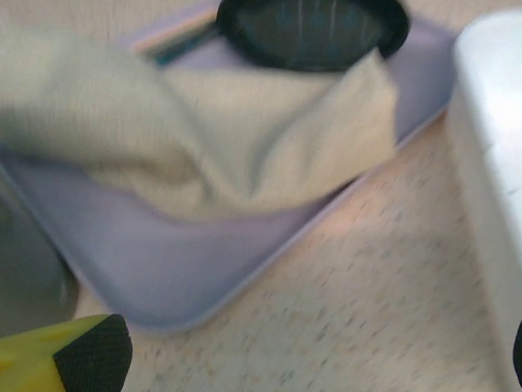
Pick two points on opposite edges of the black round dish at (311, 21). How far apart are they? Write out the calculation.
Physical size ~ 14.8 cm
Opposite edges: (218, 8), (409, 28)
Apparent size = sqrt((409 - 218)**2 + (28 - 8)**2) = 192 px
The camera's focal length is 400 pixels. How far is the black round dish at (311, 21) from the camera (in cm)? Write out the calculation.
Distance from the camera = focal length * physical size / apparent size = 400 * 14.8 / 192 = 30.8 cm
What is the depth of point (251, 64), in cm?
29.0
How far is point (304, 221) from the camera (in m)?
0.217
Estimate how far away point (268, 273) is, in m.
0.206
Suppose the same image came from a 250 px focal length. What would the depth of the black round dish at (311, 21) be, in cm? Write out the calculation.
Distance from the camera = focal length * physical size / apparent size = 250 * 14.8 / 192 = 19.3 cm
